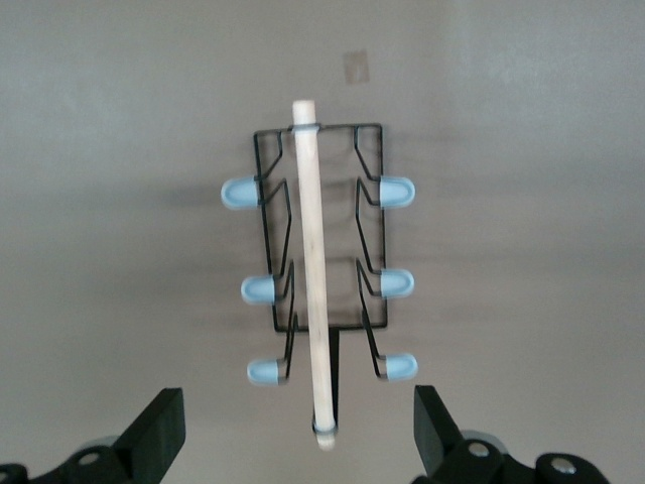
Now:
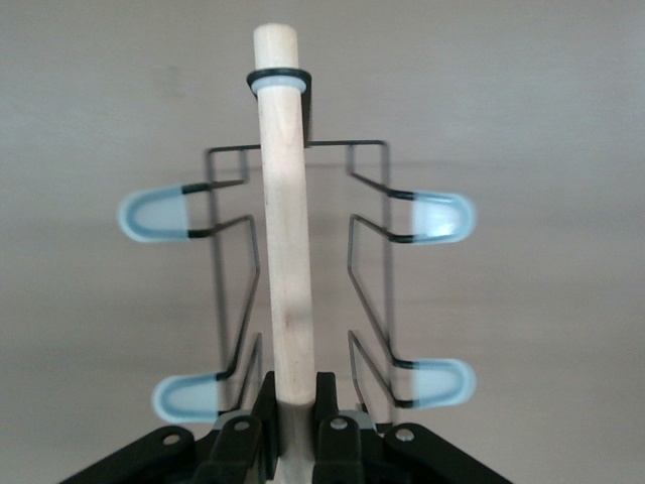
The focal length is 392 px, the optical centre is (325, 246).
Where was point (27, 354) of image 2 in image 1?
[198, 343]
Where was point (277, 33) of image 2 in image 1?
moved
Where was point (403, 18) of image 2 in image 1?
out of view
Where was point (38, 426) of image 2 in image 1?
[207, 409]
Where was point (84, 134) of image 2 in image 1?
[265, 125]
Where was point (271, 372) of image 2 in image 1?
on the gripper
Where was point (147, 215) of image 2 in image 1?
moved
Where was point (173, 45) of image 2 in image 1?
[363, 29]
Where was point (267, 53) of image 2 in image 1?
moved
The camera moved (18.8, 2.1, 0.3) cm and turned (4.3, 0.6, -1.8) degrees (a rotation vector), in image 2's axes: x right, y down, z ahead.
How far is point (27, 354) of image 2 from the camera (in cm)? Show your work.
In image 1: (198, 343)
Lens distortion: small
Corrected for the turn = (198, 343) rotated by (-4.3, -0.6, 1.8) degrees = (187, 371)
Parallax in x = 187 − 27 = 160 px
Pixels from centre = 187 − 325 = -138 px
Depth = (focal length × move right − pixels from centre × move ahead) / parallax = (392 × 18.8 − (-138) × 0.3) / 160 = (7369.6 − (-41.4)) / 160 = 7411 / 160 = 46.3 cm
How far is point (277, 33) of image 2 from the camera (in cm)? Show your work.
In image 1: it moved, so can't triangulate
Depth ≈ 11.3 cm
